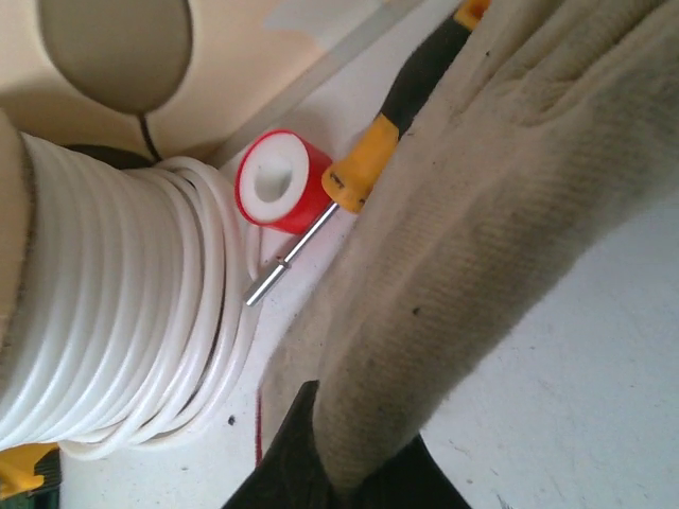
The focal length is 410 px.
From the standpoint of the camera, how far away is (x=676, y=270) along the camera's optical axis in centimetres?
13.7

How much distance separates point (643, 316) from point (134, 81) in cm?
26.9

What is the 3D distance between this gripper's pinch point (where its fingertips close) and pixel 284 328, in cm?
12.6

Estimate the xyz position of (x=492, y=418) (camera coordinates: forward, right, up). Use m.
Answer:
(0.159, 0.061, -0.064)

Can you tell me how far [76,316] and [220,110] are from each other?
15.5cm

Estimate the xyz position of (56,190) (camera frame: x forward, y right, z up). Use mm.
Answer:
(173, -119, 27)

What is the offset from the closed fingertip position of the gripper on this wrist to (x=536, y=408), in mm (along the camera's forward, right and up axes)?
(56, 73, -25)

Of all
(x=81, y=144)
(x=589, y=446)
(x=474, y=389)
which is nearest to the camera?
(x=589, y=446)

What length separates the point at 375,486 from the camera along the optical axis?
6.5cm

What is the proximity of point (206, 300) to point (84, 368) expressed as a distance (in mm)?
61

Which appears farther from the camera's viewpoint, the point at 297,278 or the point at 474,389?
the point at 297,278

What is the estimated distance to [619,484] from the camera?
0.445 feet

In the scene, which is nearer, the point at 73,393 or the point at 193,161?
the point at 73,393

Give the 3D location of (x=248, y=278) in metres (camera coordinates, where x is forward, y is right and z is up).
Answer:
(0.225, -0.048, -0.014)

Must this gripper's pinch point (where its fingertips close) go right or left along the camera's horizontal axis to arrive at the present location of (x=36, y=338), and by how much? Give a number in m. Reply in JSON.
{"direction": "left", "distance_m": 0.115}

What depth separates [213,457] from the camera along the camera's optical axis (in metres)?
0.23

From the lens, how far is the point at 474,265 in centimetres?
7.6

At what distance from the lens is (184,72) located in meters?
0.24

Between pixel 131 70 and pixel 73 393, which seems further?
pixel 131 70

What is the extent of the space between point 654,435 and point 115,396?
0.722 feet

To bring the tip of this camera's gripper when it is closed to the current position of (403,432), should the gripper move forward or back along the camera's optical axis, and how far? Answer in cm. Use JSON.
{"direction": "back", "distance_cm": 2.5}

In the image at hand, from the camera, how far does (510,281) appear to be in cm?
7.4

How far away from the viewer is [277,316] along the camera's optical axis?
22.2cm

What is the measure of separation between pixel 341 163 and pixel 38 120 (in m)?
0.19

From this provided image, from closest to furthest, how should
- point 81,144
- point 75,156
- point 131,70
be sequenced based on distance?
point 75,156 → point 131,70 → point 81,144

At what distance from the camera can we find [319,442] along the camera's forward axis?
2.83 inches

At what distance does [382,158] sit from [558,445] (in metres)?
0.13
